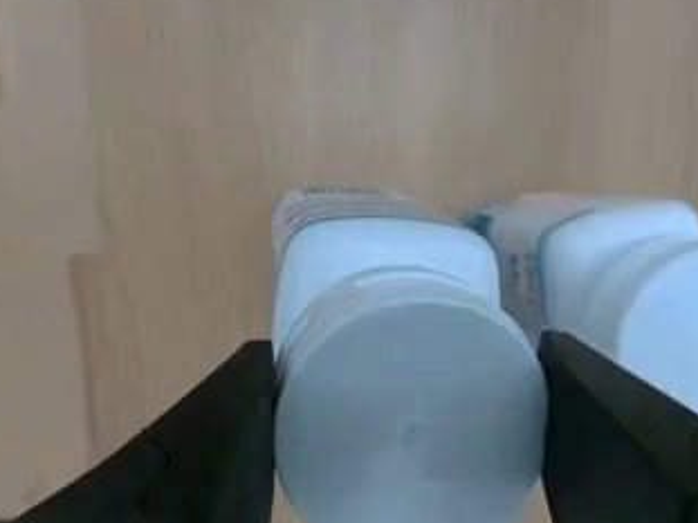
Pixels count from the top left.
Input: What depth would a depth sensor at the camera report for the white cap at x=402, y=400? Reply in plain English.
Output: It's 93 mm away.
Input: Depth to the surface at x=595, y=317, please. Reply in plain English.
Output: Close to 140 mm.
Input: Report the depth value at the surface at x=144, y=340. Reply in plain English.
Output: About 345 mm from the camera.
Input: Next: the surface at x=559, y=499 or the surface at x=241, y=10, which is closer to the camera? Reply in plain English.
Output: The surface at x=559, y=499 sits closer.
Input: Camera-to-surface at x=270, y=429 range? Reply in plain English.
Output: The depth is 90 mm.
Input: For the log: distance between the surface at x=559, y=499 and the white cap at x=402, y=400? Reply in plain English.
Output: approx 22 mm
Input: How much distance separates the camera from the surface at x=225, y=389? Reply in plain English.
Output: Estimated at 86 mm.
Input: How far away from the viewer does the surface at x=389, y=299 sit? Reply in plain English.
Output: 92 mm, roughly.
